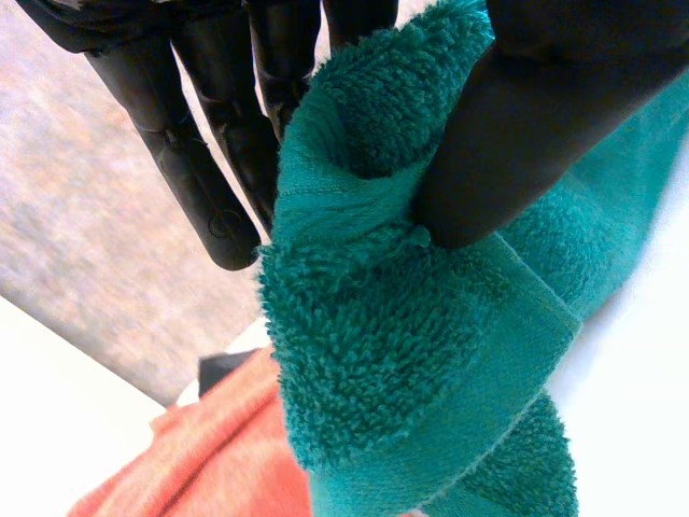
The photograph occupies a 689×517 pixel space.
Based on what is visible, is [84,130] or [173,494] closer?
[173,494]

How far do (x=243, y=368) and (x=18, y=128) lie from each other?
49.2cm

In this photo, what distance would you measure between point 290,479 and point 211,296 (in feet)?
1.721

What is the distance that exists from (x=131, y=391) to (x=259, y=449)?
52.8cm

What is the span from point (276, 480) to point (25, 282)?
1.924 ft

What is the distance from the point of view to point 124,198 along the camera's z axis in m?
0.678

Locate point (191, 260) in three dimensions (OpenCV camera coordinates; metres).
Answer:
(-0.272, -0.003, 0.744)

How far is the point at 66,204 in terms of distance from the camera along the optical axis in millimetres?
649

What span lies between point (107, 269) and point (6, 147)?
0.728ft

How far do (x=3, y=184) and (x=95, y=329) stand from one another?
0.851 feet

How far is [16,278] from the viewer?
650mm

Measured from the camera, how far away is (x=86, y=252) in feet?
2.224

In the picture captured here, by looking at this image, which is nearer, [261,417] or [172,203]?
[261,417]

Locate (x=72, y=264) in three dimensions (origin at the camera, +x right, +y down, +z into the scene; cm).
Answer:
(-43.9, 0.4, 67.4)

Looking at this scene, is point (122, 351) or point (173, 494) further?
point (122, 351)

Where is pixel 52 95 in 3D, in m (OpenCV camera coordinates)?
(-0.427, -0.243, 0.609)

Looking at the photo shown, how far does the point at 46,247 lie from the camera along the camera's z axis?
2.146ft

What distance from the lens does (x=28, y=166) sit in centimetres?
61.9

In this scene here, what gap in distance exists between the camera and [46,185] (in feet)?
2.079

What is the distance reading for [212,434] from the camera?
14.64 inches

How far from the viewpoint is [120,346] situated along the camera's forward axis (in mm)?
736
